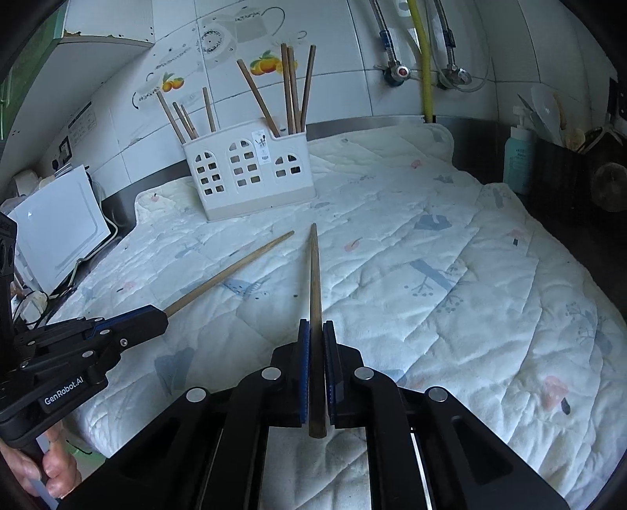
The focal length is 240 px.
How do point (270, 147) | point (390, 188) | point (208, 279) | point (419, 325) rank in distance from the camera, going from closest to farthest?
1. point (419, 325)
2. point (208, 279)
3. point (270, 147)
4. point (390, 188)

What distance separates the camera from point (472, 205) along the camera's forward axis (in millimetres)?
257

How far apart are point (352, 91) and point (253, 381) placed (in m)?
0.524

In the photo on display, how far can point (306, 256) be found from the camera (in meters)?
0.237

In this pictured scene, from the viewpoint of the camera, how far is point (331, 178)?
43.2 cm

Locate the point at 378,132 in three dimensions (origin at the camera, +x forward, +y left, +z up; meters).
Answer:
(0.413, -0.130, 0.268)

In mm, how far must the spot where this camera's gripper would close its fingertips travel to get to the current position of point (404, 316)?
64

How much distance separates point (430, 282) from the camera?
6.77 inches

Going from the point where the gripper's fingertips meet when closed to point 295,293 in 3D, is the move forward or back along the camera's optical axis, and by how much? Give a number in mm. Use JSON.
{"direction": "forward", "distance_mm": 64}

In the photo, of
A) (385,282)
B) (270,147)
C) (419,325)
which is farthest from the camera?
(270,147)

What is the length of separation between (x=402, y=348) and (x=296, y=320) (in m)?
0.076

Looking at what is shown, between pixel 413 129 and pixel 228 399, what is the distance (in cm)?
51.7

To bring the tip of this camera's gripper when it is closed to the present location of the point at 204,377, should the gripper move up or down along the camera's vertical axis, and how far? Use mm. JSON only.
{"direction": "down", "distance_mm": 37}

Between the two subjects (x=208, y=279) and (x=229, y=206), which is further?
(x=229, y=206)

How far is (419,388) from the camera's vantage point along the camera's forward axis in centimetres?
10.7

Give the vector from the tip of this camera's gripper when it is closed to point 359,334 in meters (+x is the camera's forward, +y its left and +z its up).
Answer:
(0.019, -0.029, -0.007)

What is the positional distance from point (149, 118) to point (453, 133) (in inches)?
28.64

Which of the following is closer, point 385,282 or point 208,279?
point 385,282

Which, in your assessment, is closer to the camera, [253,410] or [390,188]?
[253,410]

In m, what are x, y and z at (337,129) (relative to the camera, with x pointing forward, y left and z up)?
(0.436, -0.051, 0.281)

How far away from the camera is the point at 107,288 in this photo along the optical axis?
27.0cm

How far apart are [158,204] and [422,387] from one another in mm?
655

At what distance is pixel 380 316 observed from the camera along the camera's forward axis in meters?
0.157

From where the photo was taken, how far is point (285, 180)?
0.348m

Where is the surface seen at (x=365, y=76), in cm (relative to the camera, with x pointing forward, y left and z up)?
(37.3, -10.8, 39.2)

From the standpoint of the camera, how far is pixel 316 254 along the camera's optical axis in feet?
0.706

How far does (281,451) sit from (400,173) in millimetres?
455
